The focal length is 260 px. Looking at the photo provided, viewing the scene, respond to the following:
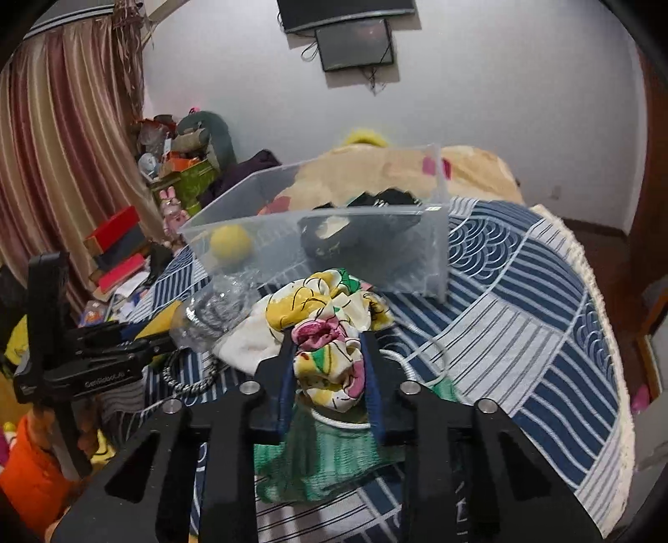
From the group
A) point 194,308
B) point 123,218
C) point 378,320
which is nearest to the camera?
point 378,320

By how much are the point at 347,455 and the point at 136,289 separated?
0.869 metres

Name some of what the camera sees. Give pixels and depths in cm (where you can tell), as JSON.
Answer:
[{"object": "bench", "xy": [522, 334], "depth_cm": 13.0}, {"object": "green cloth", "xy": [317, 455], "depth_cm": 9.5}, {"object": "yellow sponge", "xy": [161, 319], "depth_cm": 20.3}, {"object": "floral cloth", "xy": [330, 330], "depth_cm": 11.6}, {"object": "clear plastic box", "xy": [334, 242]}, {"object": "clear bag", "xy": [217, 308]}]

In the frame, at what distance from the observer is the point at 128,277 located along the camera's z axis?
28.70 inches

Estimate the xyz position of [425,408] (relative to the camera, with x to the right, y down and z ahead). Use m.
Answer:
(0.029, 0.039, 0.065)

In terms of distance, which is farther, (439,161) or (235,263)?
(235,263)

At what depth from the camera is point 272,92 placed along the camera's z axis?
1276 mm

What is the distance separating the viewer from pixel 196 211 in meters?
0.960

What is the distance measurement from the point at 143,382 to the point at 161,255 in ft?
2.090

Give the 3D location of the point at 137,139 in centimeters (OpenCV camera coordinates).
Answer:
(-148.0, -108.5, 140.5)

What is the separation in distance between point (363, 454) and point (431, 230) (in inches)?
4.87

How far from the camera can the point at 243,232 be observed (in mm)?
203

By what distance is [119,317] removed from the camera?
62.6 centimetres

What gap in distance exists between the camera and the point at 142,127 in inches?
53.39

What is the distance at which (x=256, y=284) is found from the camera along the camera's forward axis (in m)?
0.250

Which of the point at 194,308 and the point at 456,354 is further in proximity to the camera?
the point at 194,308

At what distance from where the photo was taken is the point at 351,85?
3.776 feet

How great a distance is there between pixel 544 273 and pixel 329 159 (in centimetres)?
26.4
